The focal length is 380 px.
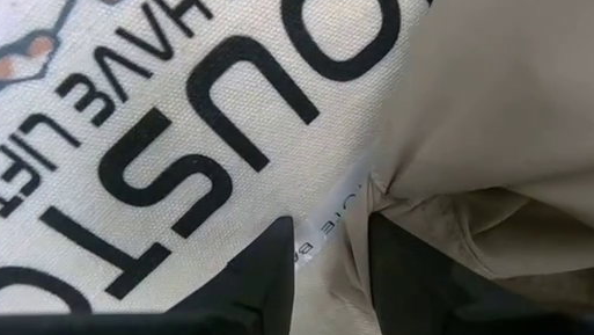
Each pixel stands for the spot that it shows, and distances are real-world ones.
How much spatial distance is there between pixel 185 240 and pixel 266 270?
0.155ft

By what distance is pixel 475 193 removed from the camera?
0.371 feet

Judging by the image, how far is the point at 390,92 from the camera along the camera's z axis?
0.11 m

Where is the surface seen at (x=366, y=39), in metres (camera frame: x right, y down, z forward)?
(0.018, -0.034, 0.099)

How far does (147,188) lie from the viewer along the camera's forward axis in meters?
0.10

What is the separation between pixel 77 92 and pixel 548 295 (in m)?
0.15

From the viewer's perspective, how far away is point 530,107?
0.333 feet

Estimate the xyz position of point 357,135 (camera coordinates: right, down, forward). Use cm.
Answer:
(1.8, -0.9, 10.8)

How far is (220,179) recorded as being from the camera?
103mm

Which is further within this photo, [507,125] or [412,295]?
[507,125]

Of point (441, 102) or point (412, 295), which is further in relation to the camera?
point (441, 102)

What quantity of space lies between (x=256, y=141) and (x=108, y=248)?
0.05 metres

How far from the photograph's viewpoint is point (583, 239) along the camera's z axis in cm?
11.5

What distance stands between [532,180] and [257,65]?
0.08 meters

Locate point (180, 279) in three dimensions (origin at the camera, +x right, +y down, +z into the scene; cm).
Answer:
(-3.5, 3.3, 11.1)

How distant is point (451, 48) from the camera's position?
0.10 meters

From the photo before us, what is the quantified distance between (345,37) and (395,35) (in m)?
0.01

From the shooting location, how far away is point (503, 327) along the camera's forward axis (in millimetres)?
48

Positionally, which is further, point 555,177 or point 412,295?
point 555,177

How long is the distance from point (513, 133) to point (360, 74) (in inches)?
1.81

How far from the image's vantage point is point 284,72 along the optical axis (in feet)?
0.32
